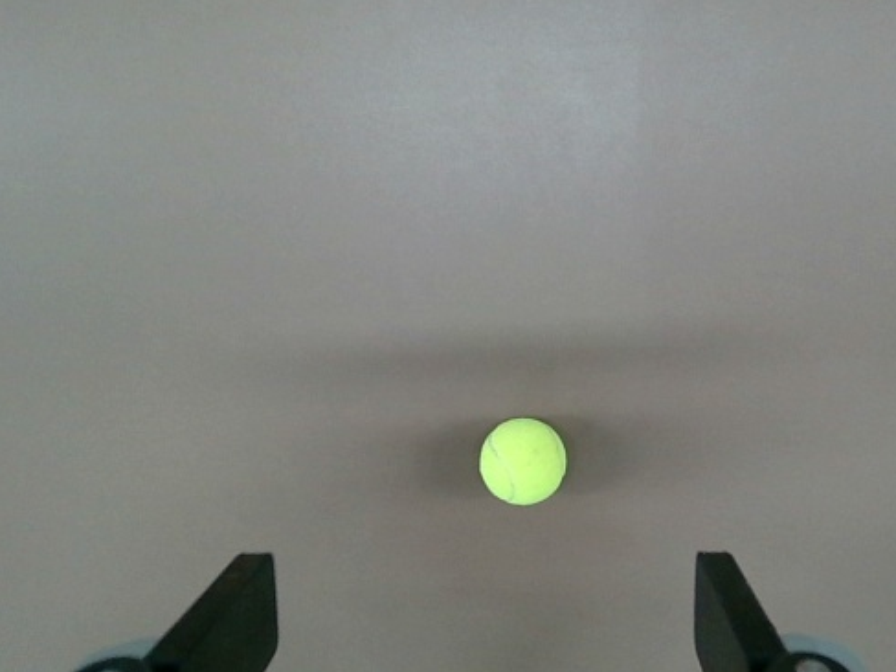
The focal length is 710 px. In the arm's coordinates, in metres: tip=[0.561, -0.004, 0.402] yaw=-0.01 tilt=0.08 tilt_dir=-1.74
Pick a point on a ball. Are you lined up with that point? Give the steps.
Ball: pixel (524, 459)
Where the gripper would land: (525, 296)
Offset right in the picture ~ -0.002 m
Offset up in the picture ~ -0.111 m
Picture right, in the arm's axes = (cos(yaw), sin(yaw)) = (cos(-0.01), sin(-0.01)) = (1.000, -0.010)
Picture up, in the arm's axes = (-sin(yaw), cos(yaw)) = (0.010, 1.000)
Move = offset right * picture right + offset up * picture up = -0.002 * (1.000, -0.010) + (-0.111) * (0.010, 1.000) = (-0.003, -0.111) m
Goal = tip + move = (0.561, -0.004) + (-0.003, -0.111) = (0.558, -0.115) m
Distance to move = sqrt((-0.003)**2 + (-0.111)**2) = 0.111 m
Lined up (within 0.02 m)? 0.111 >= 0.02, so no
